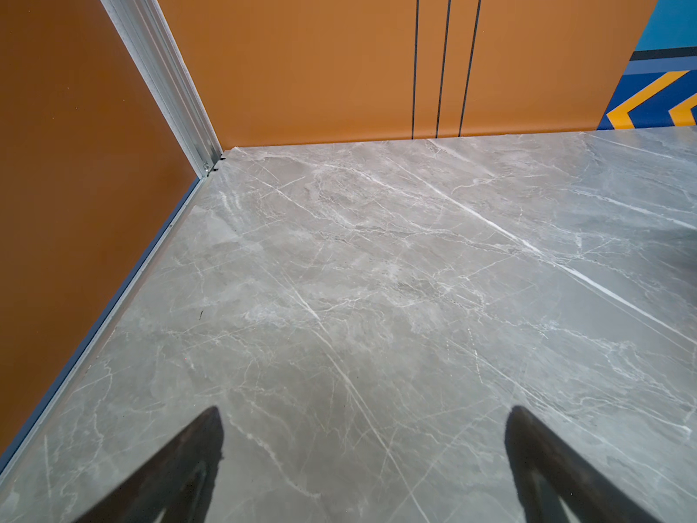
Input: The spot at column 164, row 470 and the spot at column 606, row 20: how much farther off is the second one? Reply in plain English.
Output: Relative to the camera, the spot at column 606, row 20 is deeper than the spot at column 164, row 470 by 26.3 cm.
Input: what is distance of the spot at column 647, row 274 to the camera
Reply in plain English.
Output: Looking through the camera, the spot at column 647, row 274 is about 23.9 cm away.
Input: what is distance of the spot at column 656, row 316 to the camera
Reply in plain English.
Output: The estimated depth of the spot at column 656, row 316 from the camera is 21.6 cm.
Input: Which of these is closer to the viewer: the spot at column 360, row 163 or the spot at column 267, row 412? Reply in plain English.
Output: Between the spot at column 267, row 412 and the spot at column 360, row 163, the nearer to the camera turns out to be the spot at column 267, row 412.
